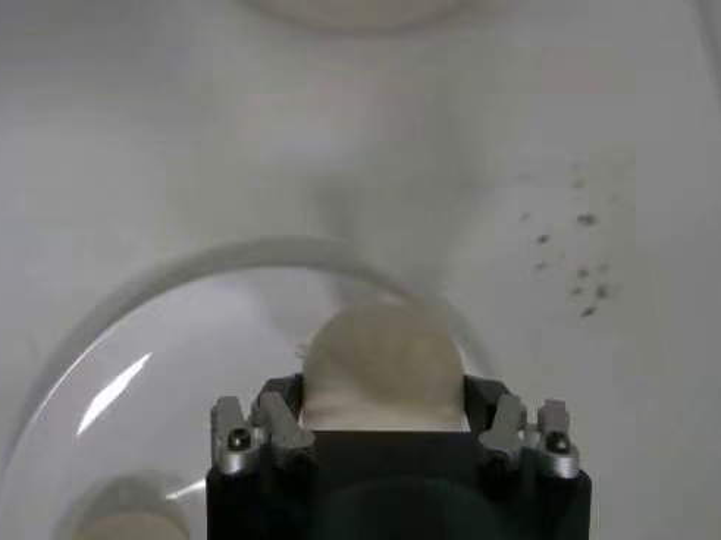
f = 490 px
Measure the straight-line distance from point (82, 175) to point (128, 239).
[a] 12cm [b] 5cm
[b] 5cm

Distance of point (196, 349) from the lens?
[a] 56cm [b] 99cm [c] 17cm [d] 31cm
[d] 31cm

For this image, is point (539, 401) less than 20cm away from the camera?
[a] No [b] Yes
[a] No

How far is point (196, 349) away from point (332, 251)?
[a] 11cm [b] 7cm [c] 3cm [d] 5cm
[a] 11cm

Tell me if point (128, 239) is beyond 20cm from the camera.
[a] No [b] Yes
[b] Yes

How much distance lies between point (539, 401) and point (116, 248), point to point?
[a] 9cm [b] 17cm [c] 32cm [d] 5cm
[c] 32cm

Could you estimate how far point (116, 248) is from the camera?
[a] 68cm [b] 33cm
[b] 33cm

